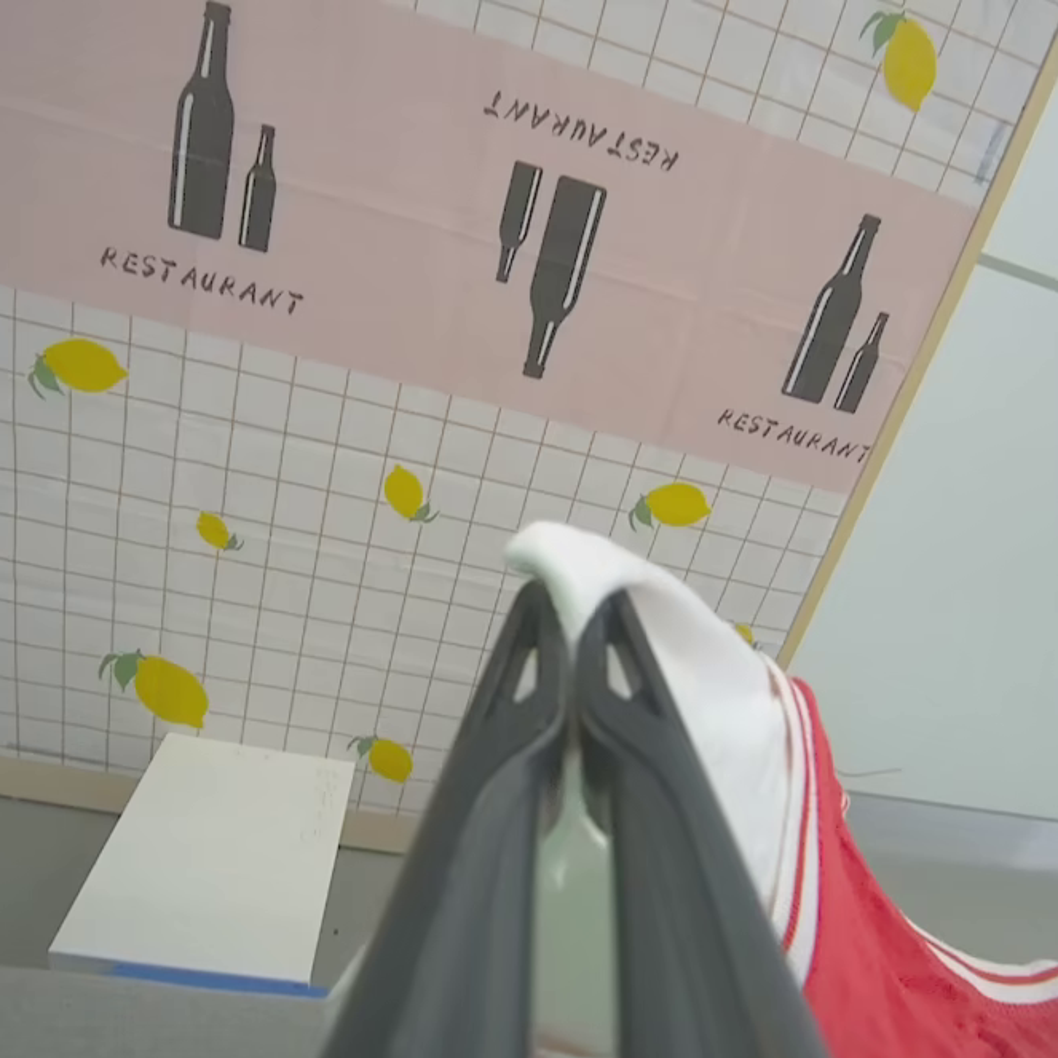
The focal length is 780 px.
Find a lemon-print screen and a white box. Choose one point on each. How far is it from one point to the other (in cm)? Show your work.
Lemon-print screen: pixel (2, 446), depth ≈ 75.1 cm
White box: pixel (211, 864), depth ≈ 77.8 cm
Gap across the image ≈ 46.3 cm
Depth gap = 77.8 - 75.1 = 2.7 cm
Straight-line distance = sqrt(gap across the image^2 + depth gap^2) = sqrt(46.3^2 + 2.7^2) = 46.4 cm
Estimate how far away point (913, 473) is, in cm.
105.8
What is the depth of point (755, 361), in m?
0.783
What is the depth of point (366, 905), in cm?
94.2
